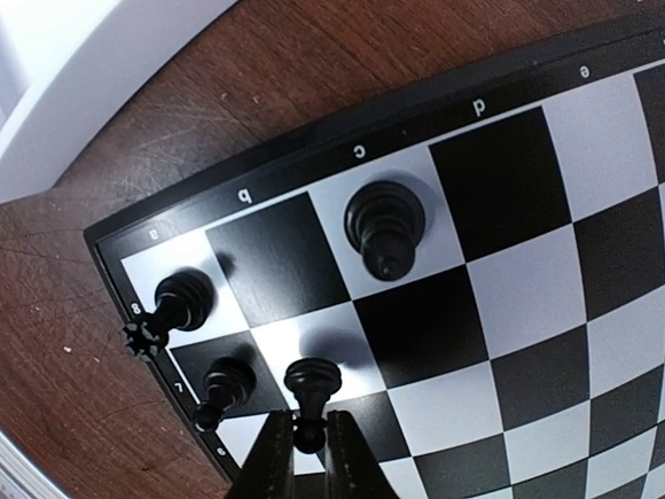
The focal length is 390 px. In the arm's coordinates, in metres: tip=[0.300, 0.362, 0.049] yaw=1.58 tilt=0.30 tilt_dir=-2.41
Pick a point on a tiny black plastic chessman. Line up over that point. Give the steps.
Tiny black plastic chessman: pixel (185, 295)
Where the gripper would land: (310, 429)
Gap right in the image ≈ -0.037 m
Gap up in the image ≈ 0.031 m
Image right, in the arm's axes = (cos(yaw), sin(yaw)) = (cos(1.58), sin(1.58)) = (-0.009, 1.000)
Image up, in the arm's axes = (-sin(yaw), cos(yaw)) = (-1.000, -0.009)
Move = gap right × image right + gap up × image up = -0.037 × (-0.009, 1.000) + 0.031 × (-1.000, -0.009) = (-0.031, -0.037) m
New position = tip + move = (0.300, 0.362) + (-0.031, -0.037) = (0.269, 0.325) m
Length of the move = √((-0.031)² + (-0.037)²) = 0.048 m
Lined up already (within 0.02 m)? 0.048 ≥ 0.02, so no
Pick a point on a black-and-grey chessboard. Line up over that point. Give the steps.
Black-and-grey chessboard: pixel (502, 367)
Where the gripper would land: (310, 429)
Gap right in the image ≈ 0.054 m
Gap up in the image ≈ 0.010 m
Image right, in the arm's axes = (cos(yaw), sin(yaw)) = (cos(1.58), sin(1.58)) = (-0.009, 1.000)
Image up, in the arm's axes = (-sin(yaw), cos(yaw)) = (-1.000, -0.009)
Move = gap right × image right + gap up × image up = 0.054 × (-0.009, 1.000) + 0.010 × (-1.000, -0.009) = (-0.010, 0.054) m
New position = tip + move = (0.300, 0.362) + (-0.010, 0.054) = (0.290, 0.416) m
Length of the move = √((-0.010)² + 0.054²) = 0.055 m
Lined up already (within 0.02 m)? 0.055 ≥ 0.02, so no
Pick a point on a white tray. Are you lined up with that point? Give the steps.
White tray: pixel (47, 34)
Where the gripper would land: (310, 429)
Gap right in the image ≈ -0.106 m
Gap up in the image ≈ 0.121 m
Image right, in the arm's axes = (cos(yaw), sin(yaw)) = (cos(1.58), sin(1.58)) = (-0.009, 1.000)
Image up, in the arm's axes = (-sin(yaw), cos(yaw)) = (-1.000, -0.009)
Move = gap right × image right + gap up × image up = -0.106 × (-0.009, 1.000) + 0.121 × (-1.000, -0.009) = (-0.120, -0.107) m
New position = tip + move = (0.300, 0.362) + (-0.120, -0.107) = (0.180, 0.255) m
Length of the move = √((-0.120)² + (-0.107)²) = 0.161 m
Lined up (within 0.02 m)? 0.161 ≥ 0.02, so no
